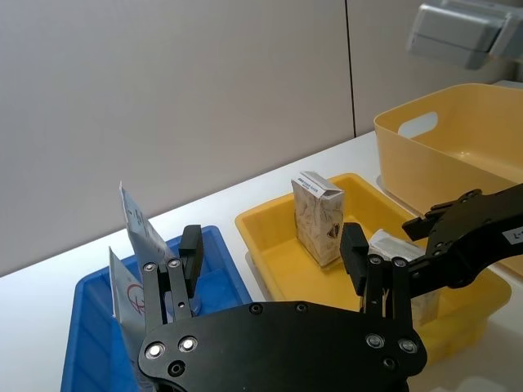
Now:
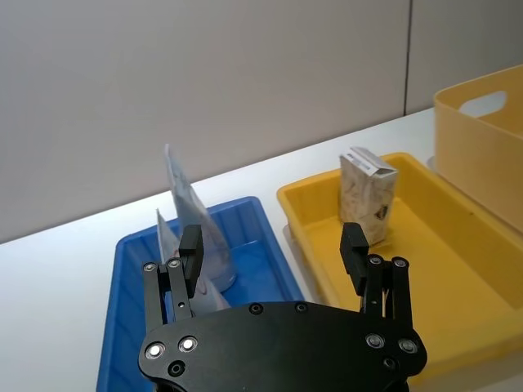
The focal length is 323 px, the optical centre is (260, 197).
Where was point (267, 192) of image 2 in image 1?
[225, 221]
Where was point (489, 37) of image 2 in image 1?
[419, 65]
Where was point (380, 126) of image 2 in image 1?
[332, 149]
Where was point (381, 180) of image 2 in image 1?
[329, 201]
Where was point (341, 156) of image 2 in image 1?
[292, 181]
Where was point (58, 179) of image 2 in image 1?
[10, 223]
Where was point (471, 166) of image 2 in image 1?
[412, 181]
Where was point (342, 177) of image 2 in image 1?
[296, 201]
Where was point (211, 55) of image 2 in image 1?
[163, 93]
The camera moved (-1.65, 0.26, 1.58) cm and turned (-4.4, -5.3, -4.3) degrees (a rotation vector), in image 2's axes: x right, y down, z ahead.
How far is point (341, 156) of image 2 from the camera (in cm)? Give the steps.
In image 1: (292, 181)
Lens distortion: small
Without the rotation = (292, 181) rotated by (4.4, 5.3, 4.3) degrees = (325, 159)
Parallax in x = 325 - 341 = -16 px
Pixels from centre = 325 - 260 = 65 px
Depth = (focal length × move right - pixels from centre × move ahead) / parallax = (323 × (-1.65) - 65 × 1.58) / (-16) = (-532.95 - 102.7) / (-16) = -635.65 / (-16) = 39.7 cm
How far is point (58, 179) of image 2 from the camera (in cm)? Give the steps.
In image 1: (10, 223)
Lens distortion: small
Without the rotation = (10, 223) rotated by (4.4, 5.3, 4.3) degrees = (55, 181)
Parallax in x = 55 - 58 = -3 px, too small to triangulate
Estimated depth ≈ 50.3 cm
